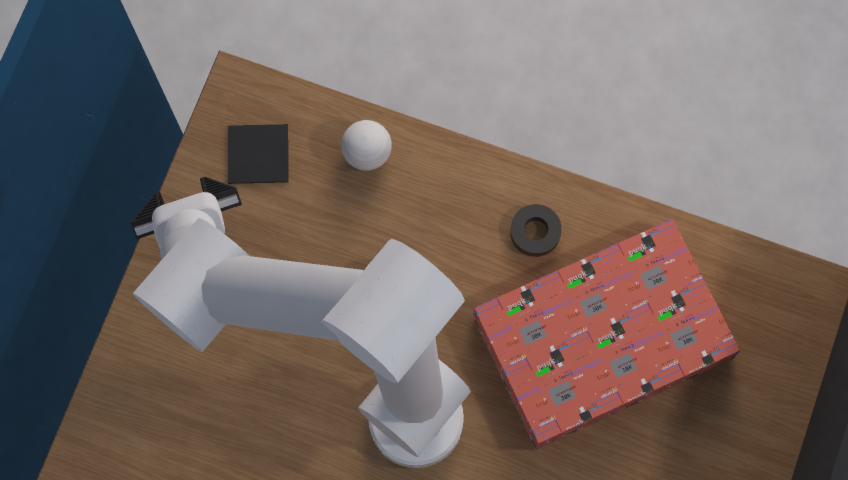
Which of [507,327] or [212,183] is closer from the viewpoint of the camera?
[212,183]

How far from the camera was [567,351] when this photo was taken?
2122 millimetres

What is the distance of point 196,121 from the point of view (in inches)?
89.22

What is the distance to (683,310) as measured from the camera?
84.02 inches

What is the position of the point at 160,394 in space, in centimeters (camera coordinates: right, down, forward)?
(-34.1, 20.0, 217.1)

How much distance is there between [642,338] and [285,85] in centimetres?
59.3

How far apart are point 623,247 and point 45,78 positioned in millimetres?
763

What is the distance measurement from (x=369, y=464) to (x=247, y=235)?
1.133 ft

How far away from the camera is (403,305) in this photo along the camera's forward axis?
1525 millimetres

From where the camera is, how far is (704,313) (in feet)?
7.00

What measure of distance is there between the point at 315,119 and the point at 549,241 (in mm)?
358

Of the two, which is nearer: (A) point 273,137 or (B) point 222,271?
(B) point 222,271

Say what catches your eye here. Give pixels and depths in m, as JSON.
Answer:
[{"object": "ball", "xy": [366, 145], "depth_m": 2.187}]

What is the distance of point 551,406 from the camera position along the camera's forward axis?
2.10 meters

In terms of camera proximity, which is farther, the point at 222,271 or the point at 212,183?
the point at 212,183

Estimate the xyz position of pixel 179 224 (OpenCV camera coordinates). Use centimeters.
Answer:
(-25.5, -1.6, 175.0)

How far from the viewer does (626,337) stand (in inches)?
83.69

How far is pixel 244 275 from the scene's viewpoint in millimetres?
1620
